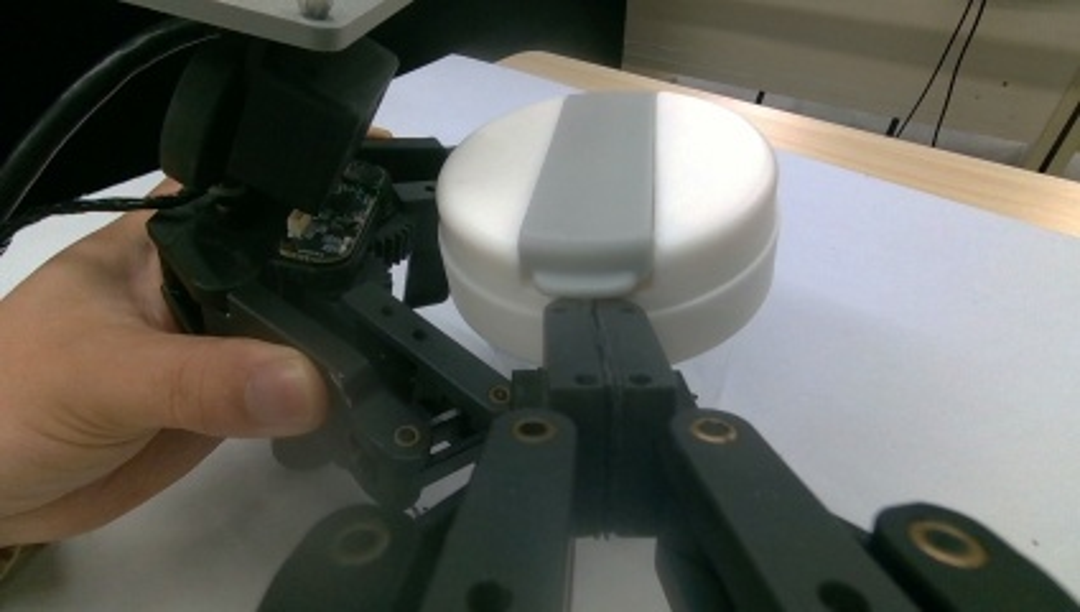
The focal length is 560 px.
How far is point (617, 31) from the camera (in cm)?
127.8
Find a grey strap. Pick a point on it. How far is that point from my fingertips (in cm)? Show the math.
Where the fingertips would meet: pixel (582, 337), depth ≈ 11.2 cm
Grey strap: pixel (592, 179), depth ≈ 10.5 cm
Forward = object depth - fingertip depth = 10.5 - 11.2 = -0.7 cm
Right of the fingertips ≈ 0.1 cm
Down from the fingertips ≈ -3.0 cm
Total distance = √(forward² + right² + down²) = √((-0.7)² + 0.1² + (-3.0)²) = 3.1 cm
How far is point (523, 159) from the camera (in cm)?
12.2
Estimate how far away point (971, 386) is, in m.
0.207
